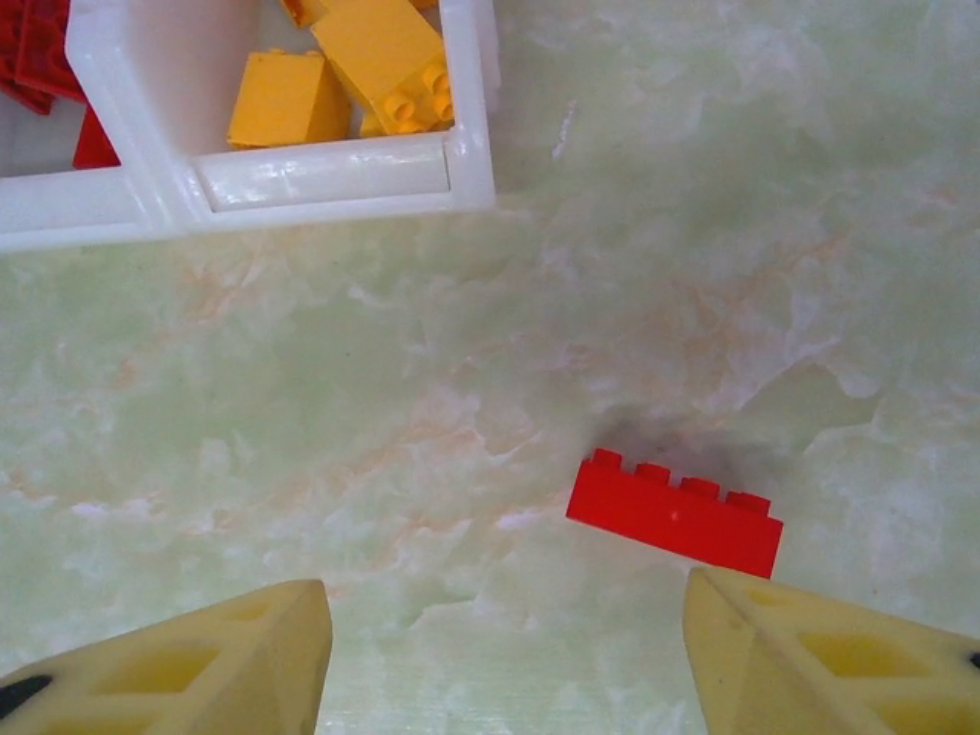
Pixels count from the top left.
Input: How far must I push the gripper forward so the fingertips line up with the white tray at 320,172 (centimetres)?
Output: ~15.1 centimetres
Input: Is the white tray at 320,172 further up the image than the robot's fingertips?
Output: yes
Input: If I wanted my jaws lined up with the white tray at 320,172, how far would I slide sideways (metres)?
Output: 0.063 metres left
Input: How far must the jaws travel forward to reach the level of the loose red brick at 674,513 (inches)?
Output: ~3.1 inches
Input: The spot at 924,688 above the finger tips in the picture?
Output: no
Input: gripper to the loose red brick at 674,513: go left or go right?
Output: right
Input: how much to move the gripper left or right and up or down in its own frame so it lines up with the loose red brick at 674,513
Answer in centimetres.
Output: 5.4 centimetres right / 4.6 centimetres down
